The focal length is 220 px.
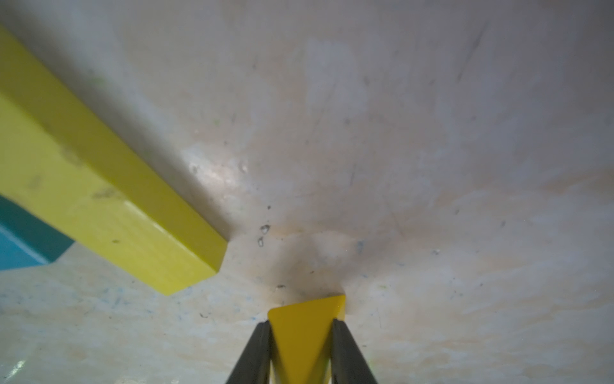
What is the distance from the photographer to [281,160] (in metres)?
0.066

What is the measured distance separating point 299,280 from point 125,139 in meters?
0.081

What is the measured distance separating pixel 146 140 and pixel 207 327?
108mm

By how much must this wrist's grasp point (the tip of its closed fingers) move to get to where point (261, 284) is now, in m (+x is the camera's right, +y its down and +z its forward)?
(-0.020, -0.015, 0.008)

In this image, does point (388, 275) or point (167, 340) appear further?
point (167, 340)

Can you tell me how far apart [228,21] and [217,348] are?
0.166 m

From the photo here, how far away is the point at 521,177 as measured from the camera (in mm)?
69

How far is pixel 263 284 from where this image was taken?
0.103m

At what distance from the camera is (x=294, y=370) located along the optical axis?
0.074 meters

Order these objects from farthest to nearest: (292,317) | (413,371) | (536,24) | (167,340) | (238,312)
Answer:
(413,371) > (167,340) > (238,312) > (292,317) > (536,24)

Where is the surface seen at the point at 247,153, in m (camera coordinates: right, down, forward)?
(-0.017, -0.014, 0.064)

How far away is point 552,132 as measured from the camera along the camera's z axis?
2.40 inches

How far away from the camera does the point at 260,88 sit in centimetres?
5.4

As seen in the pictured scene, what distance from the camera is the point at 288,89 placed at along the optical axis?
5.4 cm

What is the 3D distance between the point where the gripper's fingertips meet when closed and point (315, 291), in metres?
0.016

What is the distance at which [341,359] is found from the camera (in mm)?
69

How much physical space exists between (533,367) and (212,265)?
25.4cm

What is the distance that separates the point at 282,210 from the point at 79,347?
0.591 ft

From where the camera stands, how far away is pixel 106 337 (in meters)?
0.136

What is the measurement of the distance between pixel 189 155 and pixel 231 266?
0.164 feet

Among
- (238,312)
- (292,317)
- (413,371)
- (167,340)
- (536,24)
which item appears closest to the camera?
(536,24)

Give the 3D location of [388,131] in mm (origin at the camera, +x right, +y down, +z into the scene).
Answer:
(24, -19, 61)

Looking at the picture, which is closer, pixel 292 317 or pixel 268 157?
pixel 268 157

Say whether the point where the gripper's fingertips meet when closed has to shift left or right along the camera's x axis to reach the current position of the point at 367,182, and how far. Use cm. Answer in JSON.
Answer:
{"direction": "right", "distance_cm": 2.0}

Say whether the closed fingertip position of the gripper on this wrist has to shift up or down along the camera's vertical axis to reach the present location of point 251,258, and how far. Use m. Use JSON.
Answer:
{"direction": "up", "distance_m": 0.029}

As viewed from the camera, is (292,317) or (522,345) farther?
(522,345)

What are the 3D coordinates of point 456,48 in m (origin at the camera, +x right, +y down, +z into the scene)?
(0.035, -0.034, 0.050)
